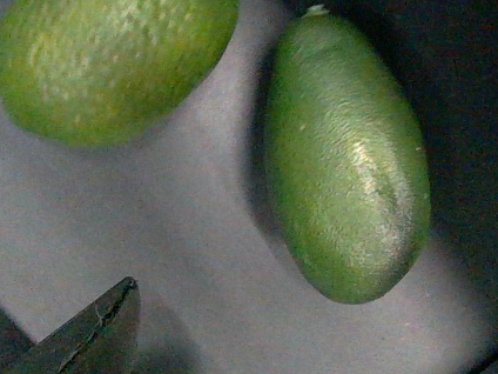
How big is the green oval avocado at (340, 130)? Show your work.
True size ≈ 9.8 cm
Opposite edges: (320, 4), (367, 302)
Apparent size = √((367 − 320)² + (302 − 4)²) = 302 px
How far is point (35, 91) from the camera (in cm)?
12.1
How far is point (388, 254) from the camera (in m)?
0.145
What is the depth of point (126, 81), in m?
0.124
